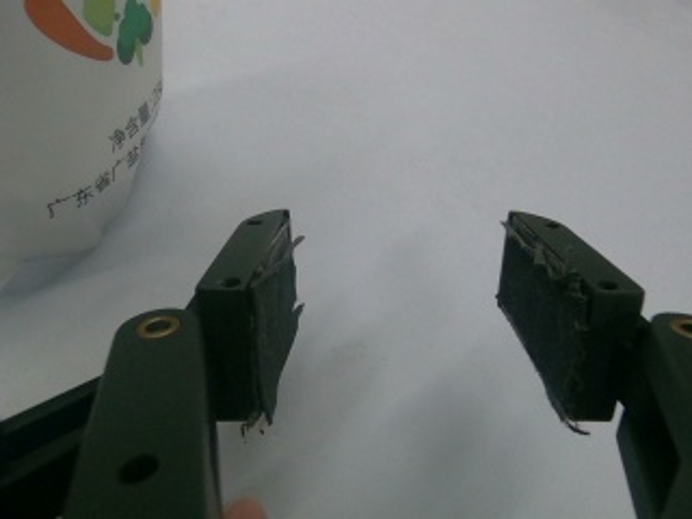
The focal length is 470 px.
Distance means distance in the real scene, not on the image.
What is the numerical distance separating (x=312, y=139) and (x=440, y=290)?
0.235 ft

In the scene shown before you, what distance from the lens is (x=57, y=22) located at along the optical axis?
0.088 m

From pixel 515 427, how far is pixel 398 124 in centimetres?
11.7

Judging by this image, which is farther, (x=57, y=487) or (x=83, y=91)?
(x=83, y=91)

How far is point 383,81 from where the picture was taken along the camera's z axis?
7.72 inches

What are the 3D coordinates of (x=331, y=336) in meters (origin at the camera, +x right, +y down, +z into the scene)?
(-0.004, 0.020, 0.125)

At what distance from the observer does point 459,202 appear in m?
0.162

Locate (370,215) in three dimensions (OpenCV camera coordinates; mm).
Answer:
(8, -14, 152)

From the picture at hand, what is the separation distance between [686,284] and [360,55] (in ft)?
0.514

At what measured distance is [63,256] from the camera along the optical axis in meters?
0.125

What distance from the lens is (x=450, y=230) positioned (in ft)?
0.503

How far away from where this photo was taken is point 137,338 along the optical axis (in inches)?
2.79

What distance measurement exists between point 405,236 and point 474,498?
7.6 centimetres

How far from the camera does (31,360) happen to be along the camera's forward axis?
0.357 feet

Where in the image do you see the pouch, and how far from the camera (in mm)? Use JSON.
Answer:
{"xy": [29, 130], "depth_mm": 94}

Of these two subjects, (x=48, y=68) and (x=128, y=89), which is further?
(x=128, y=89)

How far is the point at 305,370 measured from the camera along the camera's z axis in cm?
11.8

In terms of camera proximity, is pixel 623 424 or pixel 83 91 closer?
pixel 623 424
